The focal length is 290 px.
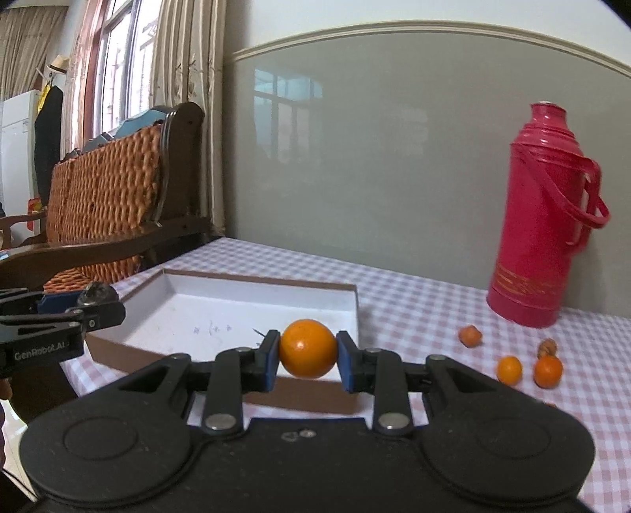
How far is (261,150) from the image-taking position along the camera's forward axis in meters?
0.678

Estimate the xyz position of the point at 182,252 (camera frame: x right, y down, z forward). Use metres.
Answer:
(-0.324, -0.033, 0.703)

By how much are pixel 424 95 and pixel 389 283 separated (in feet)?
1.204

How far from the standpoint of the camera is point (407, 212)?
54.8 cm

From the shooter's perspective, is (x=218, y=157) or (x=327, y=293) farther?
(x=218, y=157)

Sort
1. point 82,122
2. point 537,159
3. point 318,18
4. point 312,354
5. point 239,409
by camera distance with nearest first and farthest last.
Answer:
point 239,409
point 312,354
point 537,159
point 318,18
point 82,122

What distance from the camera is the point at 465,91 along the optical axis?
1.361 feet

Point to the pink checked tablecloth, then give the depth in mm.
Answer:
(414,299), 455 mm

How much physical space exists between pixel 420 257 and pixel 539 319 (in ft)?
0.888

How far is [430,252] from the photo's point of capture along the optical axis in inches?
21.49

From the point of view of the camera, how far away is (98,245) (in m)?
0.462

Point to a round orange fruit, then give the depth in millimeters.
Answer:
(308, 349), 117 millimeters

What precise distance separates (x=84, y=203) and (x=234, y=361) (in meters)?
1.204

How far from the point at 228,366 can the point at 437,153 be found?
53.7 cm

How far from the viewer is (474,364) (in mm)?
297

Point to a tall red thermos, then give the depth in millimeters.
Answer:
(544, 220), 312 millimeters

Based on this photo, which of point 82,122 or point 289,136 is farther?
point 82,122

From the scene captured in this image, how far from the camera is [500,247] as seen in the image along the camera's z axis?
41.0cm

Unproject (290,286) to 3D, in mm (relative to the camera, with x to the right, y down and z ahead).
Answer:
(-27, 30, 415)

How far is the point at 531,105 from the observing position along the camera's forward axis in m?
0.310
